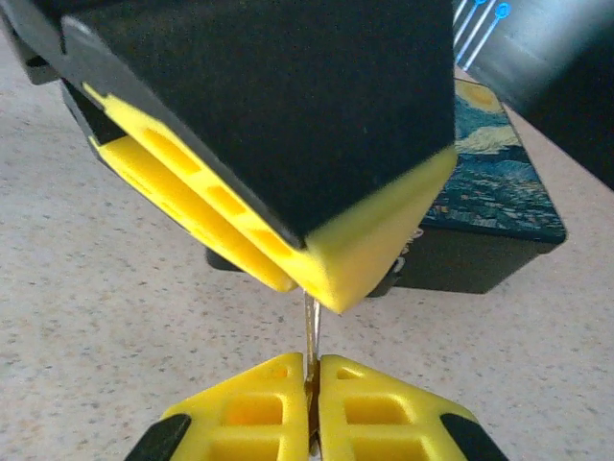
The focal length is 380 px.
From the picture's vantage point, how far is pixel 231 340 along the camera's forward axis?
24.6 centimetres

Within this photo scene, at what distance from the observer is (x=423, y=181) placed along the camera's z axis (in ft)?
0.206

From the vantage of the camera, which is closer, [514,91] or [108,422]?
[108,422]

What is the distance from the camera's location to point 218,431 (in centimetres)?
6.0

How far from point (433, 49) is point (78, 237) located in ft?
0.890

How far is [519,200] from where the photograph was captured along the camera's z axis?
26.2cm

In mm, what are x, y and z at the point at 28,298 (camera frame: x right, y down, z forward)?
(-174, 39, 230)

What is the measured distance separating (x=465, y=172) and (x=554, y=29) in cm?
32.9

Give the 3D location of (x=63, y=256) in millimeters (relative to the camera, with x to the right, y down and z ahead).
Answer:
(-164, 15, 250)

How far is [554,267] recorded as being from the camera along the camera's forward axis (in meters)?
0.358

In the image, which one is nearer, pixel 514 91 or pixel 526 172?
pixel 526 172

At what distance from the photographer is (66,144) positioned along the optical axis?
0.993ft

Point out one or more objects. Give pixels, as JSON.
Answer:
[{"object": "key", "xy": [310, 331]}]

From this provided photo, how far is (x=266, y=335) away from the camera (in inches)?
9.97

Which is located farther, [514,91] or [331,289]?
[514,91]

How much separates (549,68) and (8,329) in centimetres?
60.1

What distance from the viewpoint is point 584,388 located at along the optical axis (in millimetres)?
290

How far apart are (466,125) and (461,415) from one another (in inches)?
11.20
